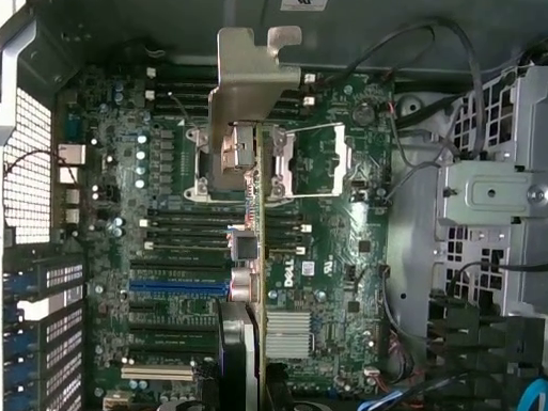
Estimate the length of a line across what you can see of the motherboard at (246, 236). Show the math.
Real size: about 29.1 cm
Endpoints: (78, 236), (386, 236)
Apparent size = 386 - 78 = 308 px
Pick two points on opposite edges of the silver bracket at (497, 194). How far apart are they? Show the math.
Real size: about 4.8 cm
Endpoints: (497, 161), (497, 224)
Apparent size = 224 - 161 = 63 px
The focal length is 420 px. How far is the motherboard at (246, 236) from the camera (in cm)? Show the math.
Depth = focal length * real size / apparent size = 420 * 29.1 / 308 = 39.7 cm
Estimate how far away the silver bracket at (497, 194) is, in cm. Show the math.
Depth = focal length * real size / apparent size = 420 * 4.8 / 63 = 32.0 cm
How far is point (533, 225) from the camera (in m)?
0.32
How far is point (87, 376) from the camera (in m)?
0.40
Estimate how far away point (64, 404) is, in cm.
34.9
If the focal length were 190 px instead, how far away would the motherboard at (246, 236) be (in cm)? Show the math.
Depth = focal length * real size / apparent size = 190 * 29.1 / 308 = 18.0 cm
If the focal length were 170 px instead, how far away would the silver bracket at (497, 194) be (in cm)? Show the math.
Depth = focal length * real size / apparent size = 170 * 4.8 / 63 = 13.0 cm
